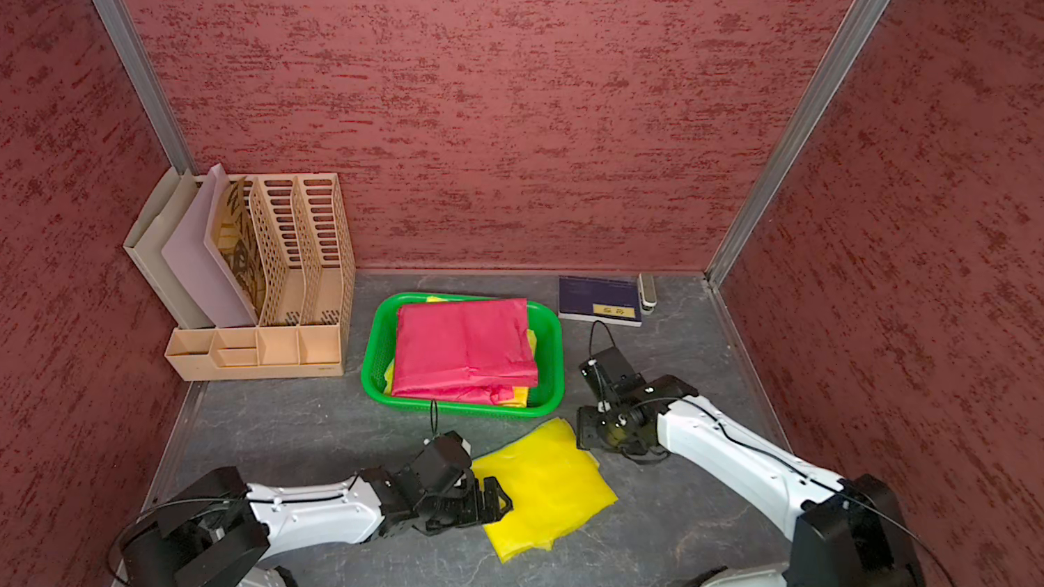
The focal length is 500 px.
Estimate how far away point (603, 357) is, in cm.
70.3
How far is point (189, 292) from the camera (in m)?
0.924
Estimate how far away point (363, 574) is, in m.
0.807
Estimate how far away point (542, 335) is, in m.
1.033
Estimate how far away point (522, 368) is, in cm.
93.1
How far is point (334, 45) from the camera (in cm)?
85.1
